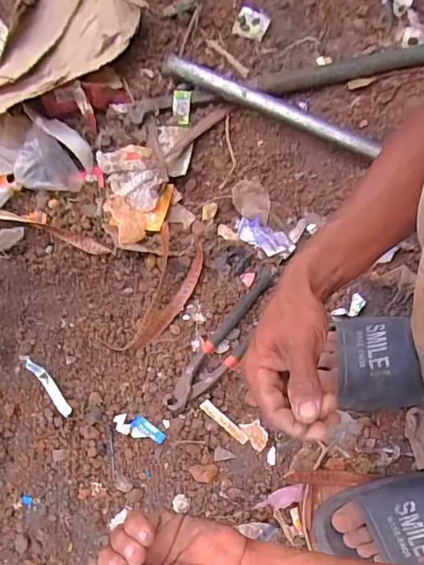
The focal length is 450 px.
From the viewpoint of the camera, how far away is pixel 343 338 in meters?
0.539

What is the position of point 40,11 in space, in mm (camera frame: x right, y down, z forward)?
(-250, -361, 817)

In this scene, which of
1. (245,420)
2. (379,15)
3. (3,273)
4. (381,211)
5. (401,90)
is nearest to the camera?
(381,211)

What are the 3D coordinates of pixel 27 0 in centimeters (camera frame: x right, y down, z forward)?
(-26.5, -37.0, 81.0)

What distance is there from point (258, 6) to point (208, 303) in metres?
0.528

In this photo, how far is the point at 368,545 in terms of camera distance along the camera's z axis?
1.428 feet

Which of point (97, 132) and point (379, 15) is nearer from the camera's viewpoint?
point (97, 132)

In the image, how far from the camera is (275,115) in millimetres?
738

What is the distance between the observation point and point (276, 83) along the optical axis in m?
0.779

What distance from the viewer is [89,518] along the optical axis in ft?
1.512

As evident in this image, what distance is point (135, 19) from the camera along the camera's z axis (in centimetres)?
78.7

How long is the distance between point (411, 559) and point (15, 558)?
440 millimetres

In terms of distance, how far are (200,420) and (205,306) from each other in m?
0.153

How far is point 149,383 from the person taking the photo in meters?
0.551

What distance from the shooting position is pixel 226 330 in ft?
1.911

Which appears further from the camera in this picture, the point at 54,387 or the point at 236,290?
the point at 236,290

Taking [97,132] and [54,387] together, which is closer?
[54,387]

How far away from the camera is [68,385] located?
0.547 meters

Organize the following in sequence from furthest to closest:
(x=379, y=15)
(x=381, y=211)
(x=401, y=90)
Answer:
(x=379, y=15) → (x=401, y=90) → (x=381, y=211)

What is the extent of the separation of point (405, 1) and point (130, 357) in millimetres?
753

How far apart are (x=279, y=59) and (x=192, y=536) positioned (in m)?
0.749

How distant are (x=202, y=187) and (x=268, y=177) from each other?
96 millimetres

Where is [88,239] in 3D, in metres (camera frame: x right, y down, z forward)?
(-0.164, -0.040, 0.646)
